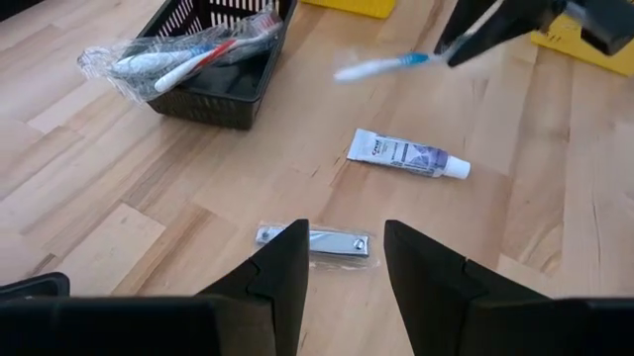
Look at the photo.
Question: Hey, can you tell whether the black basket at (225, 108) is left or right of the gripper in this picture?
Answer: left

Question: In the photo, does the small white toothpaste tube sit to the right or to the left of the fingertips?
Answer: right

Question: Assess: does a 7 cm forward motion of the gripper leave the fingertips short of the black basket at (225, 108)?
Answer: yes

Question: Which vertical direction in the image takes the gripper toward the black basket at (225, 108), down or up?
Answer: up

